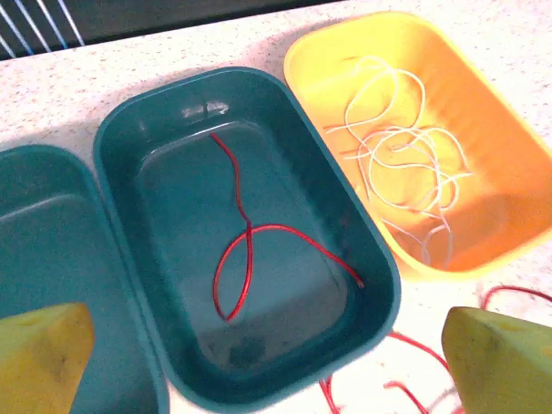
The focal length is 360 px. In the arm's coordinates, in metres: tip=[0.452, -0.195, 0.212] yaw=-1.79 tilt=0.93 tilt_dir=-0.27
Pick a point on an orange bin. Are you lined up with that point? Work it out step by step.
Orange bin: pixel (507, 131)
Where the gripper would land if lowered straight down: (249, 352)
Gap right in the picture ≈ 0.217 m
Gap up in the picture ≈ 0.172 m
Picture right, in the arm's axes = (cos(yaw), sin(yaw)) = (cos(-1.79), sin(-1.79)) = (-0.217, -0.976)
Picture up, in the arm's axes = (-sin(yaw), cos(yaw)) = (0.976, -0.217)
Move = gap right × picture right + gap up × picture up = 0.217 × (-0.217, -0.976) + 0.172 × (0.976, -0.217) = (0.121, -0.249) m
Target = tip + move = (0.452, -0.195) + (0.121, -0.249) = (0.573, -0.444) m
Distance to move = √(0.121² + (-0.249)²) = 0.277 m
Lined up (within 0.02 m)? 0.277 ≥ 0.02, so no
